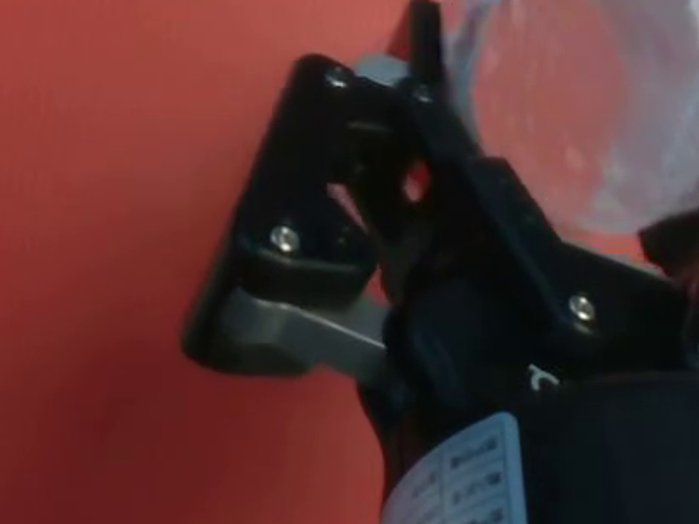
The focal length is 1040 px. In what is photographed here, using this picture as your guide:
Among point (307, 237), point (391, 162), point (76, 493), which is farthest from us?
point (76, 493)

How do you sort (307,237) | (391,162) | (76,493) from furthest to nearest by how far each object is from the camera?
(76,493) > (391,162) > (307,237)

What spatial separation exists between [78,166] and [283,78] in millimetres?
73

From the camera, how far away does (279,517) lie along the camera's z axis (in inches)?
13.78

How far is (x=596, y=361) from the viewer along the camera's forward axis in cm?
14.2

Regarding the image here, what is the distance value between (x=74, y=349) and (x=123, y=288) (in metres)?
0.024

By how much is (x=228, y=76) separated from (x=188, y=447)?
12.3cm

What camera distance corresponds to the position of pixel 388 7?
14.46 inches

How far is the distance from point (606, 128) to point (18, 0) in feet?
0.731

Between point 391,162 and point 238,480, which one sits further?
point 238,480

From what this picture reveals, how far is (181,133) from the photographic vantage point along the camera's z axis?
348 mm

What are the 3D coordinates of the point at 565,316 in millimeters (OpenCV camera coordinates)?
(29, 7, 140)

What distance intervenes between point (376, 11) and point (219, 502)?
17.5cm

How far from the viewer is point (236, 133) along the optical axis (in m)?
0.352

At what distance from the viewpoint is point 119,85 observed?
34.4 cm

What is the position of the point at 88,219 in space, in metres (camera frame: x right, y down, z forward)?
(-0.083, -0.014, 0.340)

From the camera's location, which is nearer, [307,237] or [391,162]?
[307,237]

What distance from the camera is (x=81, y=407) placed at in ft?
1.104

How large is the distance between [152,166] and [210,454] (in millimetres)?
96

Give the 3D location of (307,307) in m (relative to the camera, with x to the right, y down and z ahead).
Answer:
(-0.006, 0.007, 0.156)

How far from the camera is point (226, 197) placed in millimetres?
351

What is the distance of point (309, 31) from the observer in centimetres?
36.0
